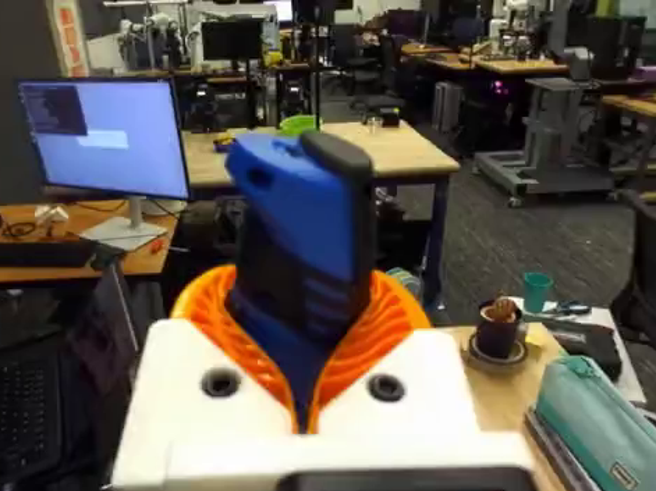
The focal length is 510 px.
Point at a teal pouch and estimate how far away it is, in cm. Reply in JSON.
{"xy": [607, 416], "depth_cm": 66.2}
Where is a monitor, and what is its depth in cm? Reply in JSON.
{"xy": [106, 139], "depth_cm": 160.3}
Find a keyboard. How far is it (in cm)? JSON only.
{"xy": [17, 256], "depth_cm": 160.6}
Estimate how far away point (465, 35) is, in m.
5.469
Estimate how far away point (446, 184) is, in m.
2.368
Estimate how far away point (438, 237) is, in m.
2.466
